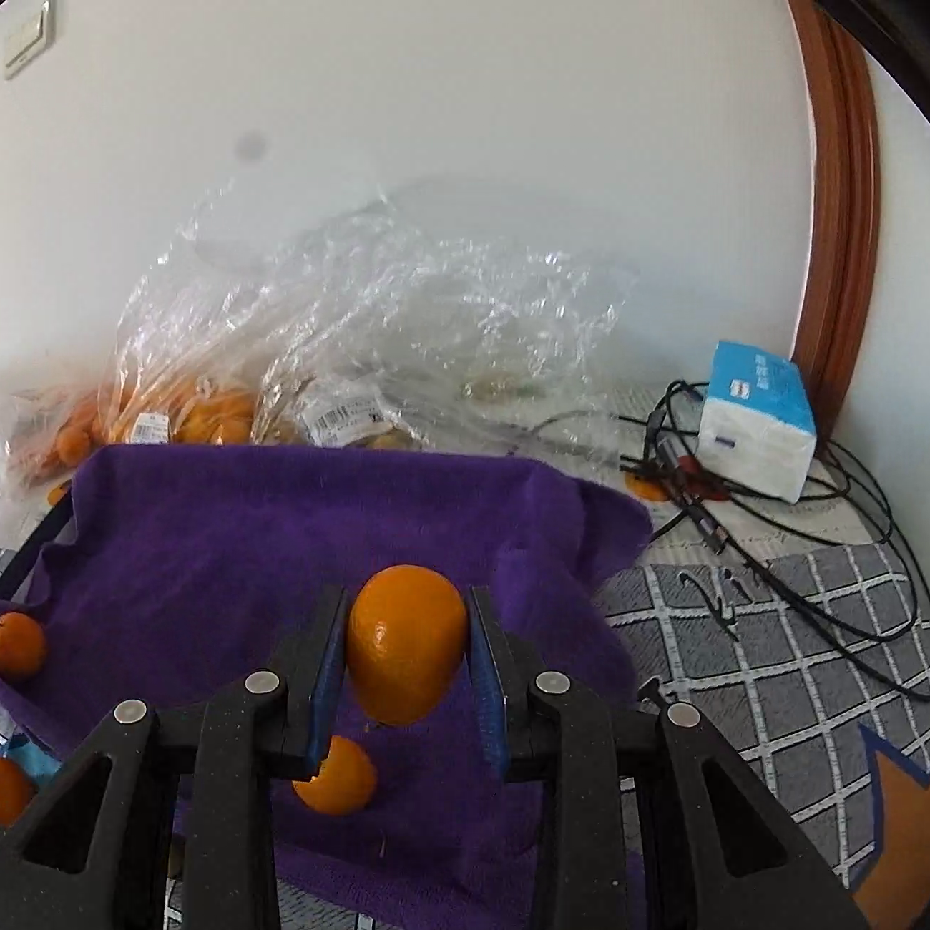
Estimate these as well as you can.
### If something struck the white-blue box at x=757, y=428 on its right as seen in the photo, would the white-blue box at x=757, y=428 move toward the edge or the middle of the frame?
The middle

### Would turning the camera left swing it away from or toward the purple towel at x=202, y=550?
Toward

